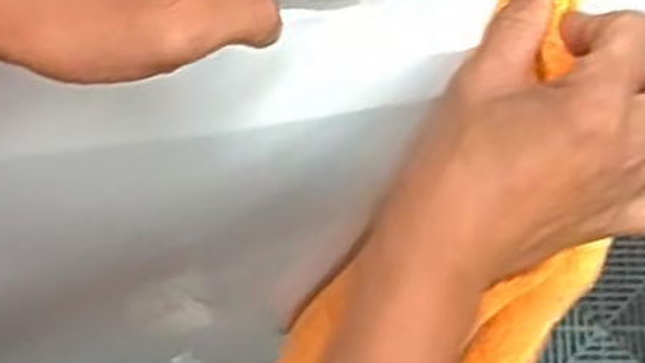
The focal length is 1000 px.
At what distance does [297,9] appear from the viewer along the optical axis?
0.449 metres

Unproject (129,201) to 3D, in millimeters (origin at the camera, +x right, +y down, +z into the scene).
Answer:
(-102, 11, 546)

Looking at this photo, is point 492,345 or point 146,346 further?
point 146,346

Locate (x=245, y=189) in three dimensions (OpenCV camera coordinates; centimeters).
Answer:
(-4.0, 0.4, 53.7)

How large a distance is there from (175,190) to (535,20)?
0.214 meters

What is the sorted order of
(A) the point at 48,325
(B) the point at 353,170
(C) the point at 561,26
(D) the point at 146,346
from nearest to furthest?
(C) the point at 561,26 → (B) the point at 353,170 → (A) the point at 48,325 → (D) the point at 146,346

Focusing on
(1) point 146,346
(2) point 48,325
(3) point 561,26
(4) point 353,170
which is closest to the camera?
(3) point 561,26

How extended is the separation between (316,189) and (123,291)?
0.224 meters

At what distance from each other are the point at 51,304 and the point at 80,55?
41.6 centimetres

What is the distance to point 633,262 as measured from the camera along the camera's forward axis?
1521 millimetres

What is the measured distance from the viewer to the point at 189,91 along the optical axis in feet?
1.566

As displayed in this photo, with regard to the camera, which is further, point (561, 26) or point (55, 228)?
point (55, 228)

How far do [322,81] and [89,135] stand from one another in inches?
4.51

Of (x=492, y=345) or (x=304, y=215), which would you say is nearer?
(x=304, y=215)

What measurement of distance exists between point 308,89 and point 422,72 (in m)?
0.053

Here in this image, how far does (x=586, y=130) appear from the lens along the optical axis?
0.379m

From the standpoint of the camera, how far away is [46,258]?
2.045 ft

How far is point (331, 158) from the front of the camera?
0.508 meters

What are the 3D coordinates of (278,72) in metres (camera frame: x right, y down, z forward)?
(-0.020, -0.050, 0.471)

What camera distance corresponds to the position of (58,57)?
1.128 ft

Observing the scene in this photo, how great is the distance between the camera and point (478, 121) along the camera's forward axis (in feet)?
1.289

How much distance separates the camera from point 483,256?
0.399m
